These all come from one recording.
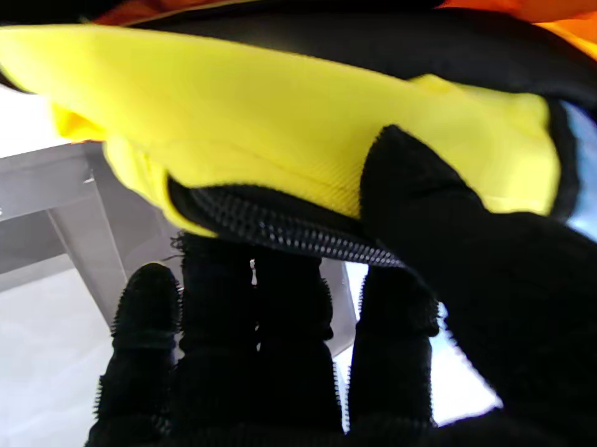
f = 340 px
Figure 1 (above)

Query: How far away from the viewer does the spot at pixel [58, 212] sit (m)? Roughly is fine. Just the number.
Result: 0.44
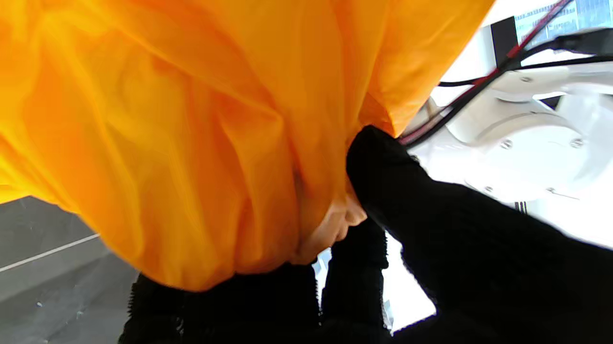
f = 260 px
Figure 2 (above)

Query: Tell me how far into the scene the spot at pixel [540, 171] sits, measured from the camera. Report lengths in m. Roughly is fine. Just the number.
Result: 0.21
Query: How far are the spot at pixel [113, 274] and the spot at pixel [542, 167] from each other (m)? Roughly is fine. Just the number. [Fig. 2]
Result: 0.63
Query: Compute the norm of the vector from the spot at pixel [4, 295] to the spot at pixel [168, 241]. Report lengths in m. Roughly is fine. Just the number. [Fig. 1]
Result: 0.19
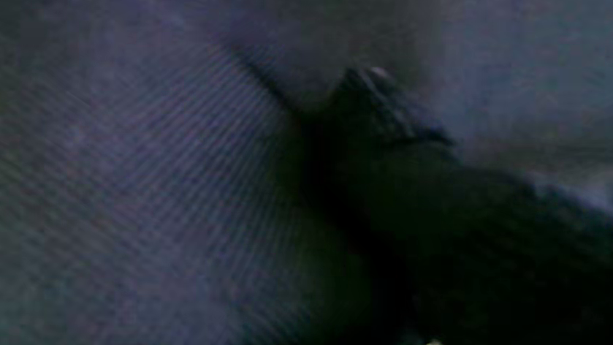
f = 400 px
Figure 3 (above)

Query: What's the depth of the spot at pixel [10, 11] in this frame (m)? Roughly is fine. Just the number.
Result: 0.08
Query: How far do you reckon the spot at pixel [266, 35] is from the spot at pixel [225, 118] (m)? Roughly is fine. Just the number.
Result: 0.03
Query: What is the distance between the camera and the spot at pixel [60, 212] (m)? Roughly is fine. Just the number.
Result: 0.07
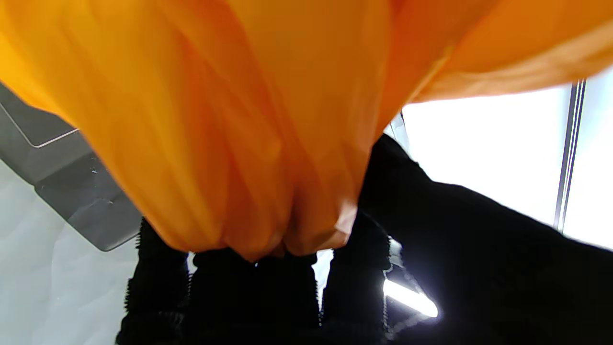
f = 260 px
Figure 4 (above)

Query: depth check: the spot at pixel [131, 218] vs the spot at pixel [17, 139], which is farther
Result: spot at pixel [131, 218]
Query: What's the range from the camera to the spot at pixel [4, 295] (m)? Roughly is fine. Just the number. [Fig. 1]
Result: 0.41
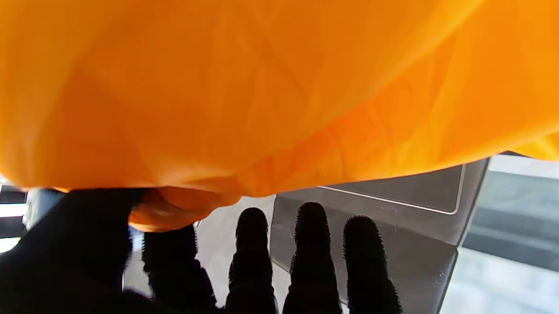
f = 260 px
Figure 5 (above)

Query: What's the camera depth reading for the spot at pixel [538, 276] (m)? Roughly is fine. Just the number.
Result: 0.36
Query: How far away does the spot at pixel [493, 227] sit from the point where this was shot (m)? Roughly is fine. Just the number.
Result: 0.40
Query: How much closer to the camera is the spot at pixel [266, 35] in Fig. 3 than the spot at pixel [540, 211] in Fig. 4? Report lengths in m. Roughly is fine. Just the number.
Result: 1.01
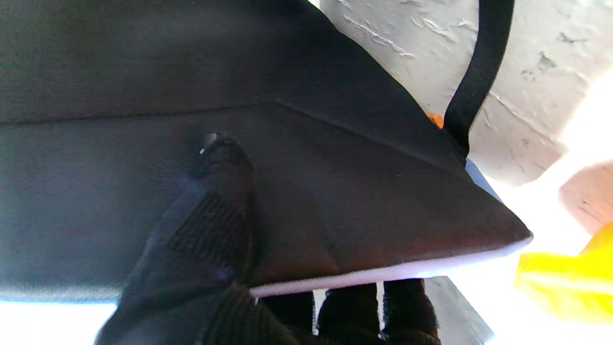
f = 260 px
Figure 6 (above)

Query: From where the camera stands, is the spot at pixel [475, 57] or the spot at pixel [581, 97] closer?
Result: spot at pixel [581, 97]
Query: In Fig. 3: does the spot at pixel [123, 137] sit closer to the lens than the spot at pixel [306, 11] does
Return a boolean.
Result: True
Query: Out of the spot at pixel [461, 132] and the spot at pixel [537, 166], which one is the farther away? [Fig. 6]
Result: spot at pixel [461, 132]
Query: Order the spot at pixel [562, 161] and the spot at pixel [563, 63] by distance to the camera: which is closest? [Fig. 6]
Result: spot at pixel [563, 63]
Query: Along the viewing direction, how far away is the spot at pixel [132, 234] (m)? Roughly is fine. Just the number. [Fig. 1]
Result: 0.47
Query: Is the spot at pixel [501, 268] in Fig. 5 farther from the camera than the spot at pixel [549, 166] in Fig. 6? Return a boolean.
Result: True
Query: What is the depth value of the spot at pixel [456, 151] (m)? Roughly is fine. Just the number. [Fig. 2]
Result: 0.22
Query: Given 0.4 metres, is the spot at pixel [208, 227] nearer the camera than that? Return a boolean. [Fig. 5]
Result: False
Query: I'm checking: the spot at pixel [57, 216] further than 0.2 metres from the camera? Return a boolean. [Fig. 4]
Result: True
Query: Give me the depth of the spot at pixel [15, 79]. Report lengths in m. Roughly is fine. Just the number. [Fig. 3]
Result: 0.07
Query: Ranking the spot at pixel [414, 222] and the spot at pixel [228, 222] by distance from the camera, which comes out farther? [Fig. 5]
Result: spot at pixel [228, 222]
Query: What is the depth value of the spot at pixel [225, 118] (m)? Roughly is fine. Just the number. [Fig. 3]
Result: 0.09
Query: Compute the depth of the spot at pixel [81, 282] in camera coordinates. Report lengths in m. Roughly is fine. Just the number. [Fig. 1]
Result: 0.45
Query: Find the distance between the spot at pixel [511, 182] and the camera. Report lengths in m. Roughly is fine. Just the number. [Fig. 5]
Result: 0.39
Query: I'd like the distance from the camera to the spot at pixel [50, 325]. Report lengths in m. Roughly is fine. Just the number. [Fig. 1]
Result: 0.43
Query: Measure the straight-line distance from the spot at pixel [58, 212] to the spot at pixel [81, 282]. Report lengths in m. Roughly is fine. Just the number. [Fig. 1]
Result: 0.09
